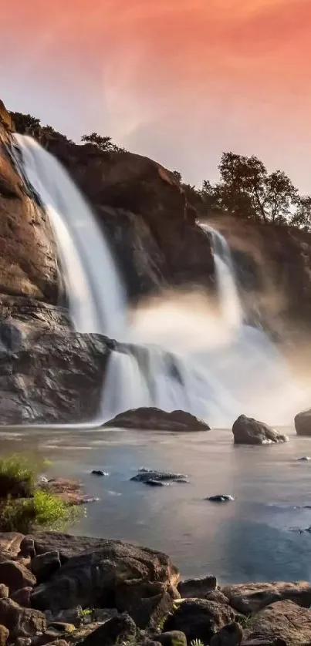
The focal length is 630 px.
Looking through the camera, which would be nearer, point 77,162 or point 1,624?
point 1,624

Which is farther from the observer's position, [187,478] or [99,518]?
[187,478]

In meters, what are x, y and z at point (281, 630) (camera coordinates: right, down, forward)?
(1.18, 2.88, 5.92)

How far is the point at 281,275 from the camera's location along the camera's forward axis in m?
68.5

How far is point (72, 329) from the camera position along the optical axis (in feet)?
142

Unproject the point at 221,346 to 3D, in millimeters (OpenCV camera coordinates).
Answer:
(5631, 1997, 53594)

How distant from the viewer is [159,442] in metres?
25.5

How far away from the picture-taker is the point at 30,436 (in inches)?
1026

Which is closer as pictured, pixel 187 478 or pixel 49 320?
pixel 187 478

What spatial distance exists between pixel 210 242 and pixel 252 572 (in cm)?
5371

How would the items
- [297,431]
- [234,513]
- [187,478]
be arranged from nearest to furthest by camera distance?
[234,513], [187,478], [297,431]

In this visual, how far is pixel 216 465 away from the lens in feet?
62.1

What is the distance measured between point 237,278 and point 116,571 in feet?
190

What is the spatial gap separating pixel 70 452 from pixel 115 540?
44.4 feet

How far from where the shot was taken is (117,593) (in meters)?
7.08

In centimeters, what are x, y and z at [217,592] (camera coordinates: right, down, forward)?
(71, 311, 729)

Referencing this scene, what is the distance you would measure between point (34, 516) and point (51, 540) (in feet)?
6.58

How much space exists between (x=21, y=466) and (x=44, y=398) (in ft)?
75.9

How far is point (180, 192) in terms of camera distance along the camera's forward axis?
60.2 metres

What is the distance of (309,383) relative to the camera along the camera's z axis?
178 ft

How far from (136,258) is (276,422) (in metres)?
21.8

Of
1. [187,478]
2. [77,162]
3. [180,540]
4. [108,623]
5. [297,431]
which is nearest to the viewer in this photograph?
[108,623]

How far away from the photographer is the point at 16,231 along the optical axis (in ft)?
141
